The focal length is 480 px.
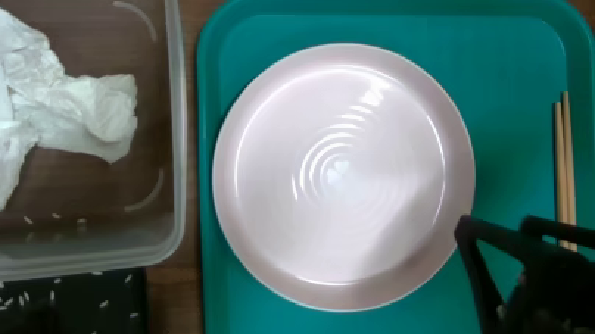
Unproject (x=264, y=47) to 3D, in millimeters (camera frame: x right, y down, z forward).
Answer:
(-24, -86, 344)

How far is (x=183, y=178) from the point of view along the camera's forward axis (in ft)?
0.803

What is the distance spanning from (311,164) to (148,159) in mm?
115

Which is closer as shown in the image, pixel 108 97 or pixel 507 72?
pixel 108 97

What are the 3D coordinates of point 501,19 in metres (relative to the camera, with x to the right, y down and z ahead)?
(0.159, -0.115, 0.370)

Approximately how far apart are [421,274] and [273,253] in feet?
0.355

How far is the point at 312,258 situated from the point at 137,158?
14.2 cm

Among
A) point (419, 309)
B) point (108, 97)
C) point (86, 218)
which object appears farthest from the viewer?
point (419, 309)

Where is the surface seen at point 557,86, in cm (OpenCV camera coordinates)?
(20.7, -6.4, 37.8)

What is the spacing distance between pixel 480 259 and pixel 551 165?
15.6 centimetres

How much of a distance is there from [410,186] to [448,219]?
3.7 centimetres

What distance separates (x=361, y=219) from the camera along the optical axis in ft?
1.150

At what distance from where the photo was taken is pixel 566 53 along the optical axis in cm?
37.6

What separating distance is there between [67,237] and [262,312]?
0.143 metres

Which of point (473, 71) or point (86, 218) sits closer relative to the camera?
point (86, 218)

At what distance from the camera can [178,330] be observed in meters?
0.340

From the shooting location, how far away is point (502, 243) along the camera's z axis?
245mm

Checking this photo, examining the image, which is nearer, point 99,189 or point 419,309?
point 99,189

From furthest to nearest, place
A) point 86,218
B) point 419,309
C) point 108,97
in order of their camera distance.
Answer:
point 419,309
point 86,218
point 108,97

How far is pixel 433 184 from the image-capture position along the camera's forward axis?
1.161 feet

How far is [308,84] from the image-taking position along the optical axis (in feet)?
1.110

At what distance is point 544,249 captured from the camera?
223mm

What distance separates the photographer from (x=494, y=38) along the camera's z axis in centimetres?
36.9
